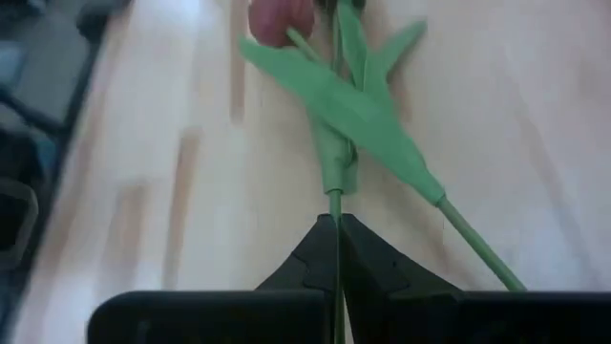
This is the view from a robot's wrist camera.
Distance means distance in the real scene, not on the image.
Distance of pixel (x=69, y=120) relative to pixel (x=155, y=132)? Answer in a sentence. Pixel (x=155, y=132) and pixel (x=69, y=120) are 9 centimetres apart.
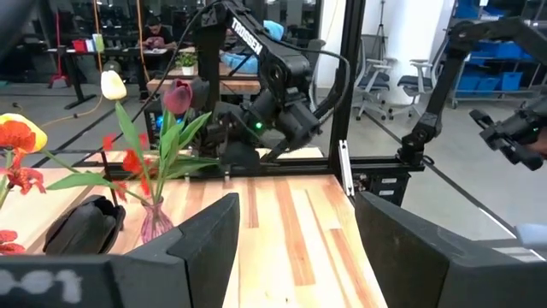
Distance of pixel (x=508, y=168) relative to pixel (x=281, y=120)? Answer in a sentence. Pixel (x=281, y=120) and pixel (x=508, y=168) are 326 centimetres apart.
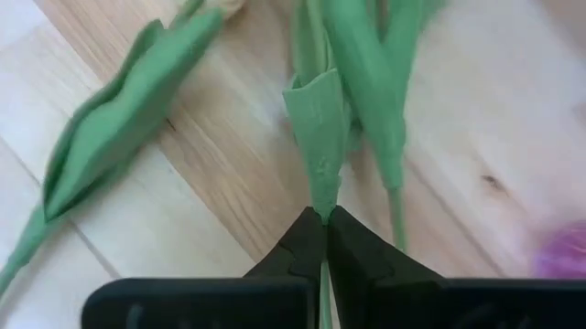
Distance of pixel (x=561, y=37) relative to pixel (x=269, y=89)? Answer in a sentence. Pixel (x=269, y=89) and pixel (x=561, y=37) are 14 centimetres apart.
